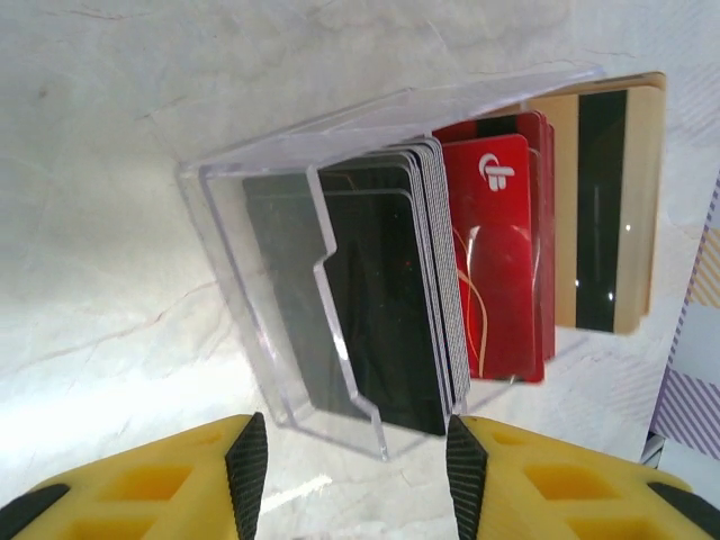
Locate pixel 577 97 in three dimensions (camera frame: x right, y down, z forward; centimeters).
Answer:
(6.6, -5.1, 12.9)

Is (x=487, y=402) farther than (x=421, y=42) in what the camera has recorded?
Yes

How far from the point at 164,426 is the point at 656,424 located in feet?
2.07

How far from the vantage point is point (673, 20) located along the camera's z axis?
11.47 inches

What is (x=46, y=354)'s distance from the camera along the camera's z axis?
0.389ft

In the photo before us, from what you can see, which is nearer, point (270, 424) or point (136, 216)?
point (136, 216)

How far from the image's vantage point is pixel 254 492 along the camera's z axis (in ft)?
0.28

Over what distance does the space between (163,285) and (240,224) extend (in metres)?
0.03

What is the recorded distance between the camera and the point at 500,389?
10.67 inches

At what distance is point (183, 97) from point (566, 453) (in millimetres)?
125

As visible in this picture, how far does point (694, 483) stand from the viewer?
53.5cm

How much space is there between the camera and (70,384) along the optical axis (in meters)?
0.12

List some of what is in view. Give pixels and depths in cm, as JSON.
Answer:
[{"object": "gold card", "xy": [602, 203], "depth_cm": 13.9}, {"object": "card holder", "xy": [242, 214], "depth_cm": 14.3}]

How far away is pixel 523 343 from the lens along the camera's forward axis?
0.15 m

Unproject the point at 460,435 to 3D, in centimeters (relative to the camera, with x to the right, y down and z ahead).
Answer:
(2.0, 3.1, 8.3)

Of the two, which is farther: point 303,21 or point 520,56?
point 520,56

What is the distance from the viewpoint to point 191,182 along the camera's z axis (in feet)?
0.43
